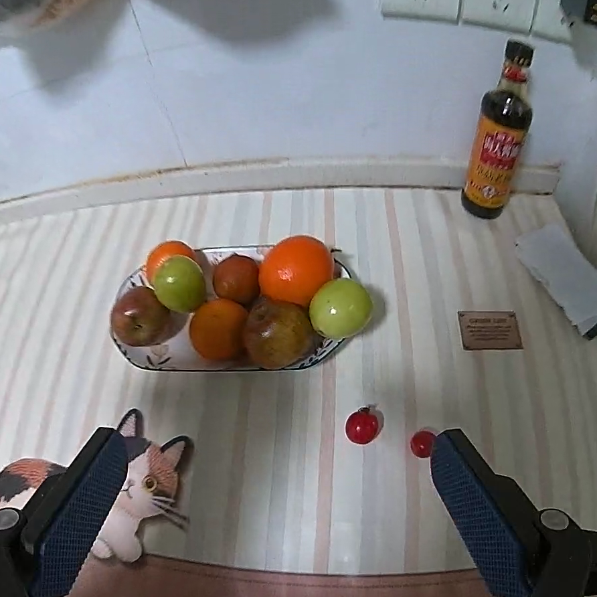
Measured along the camera's axes, the move that sends the dark sauce bottle @ <505, 120> to where the small red tomato @ <364, 425> is comes to 17.2 cm to the left, 31.6 cm down and 0.5 cm back.
In this photo, the way the dark sauce bottle must go, left or right, to reach the round green apple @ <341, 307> is left.
Along the image's vertical axis, the small brown card is displaced from the small red tomato @ <364, 425> in this direction: up.
If the round green apple were picked up and set down at the small brown card, it would have traveled across the image to the right.
The small red tomato @ <364, 425> is the target; the vertical direction the round green apple needs to travel in the image is down.
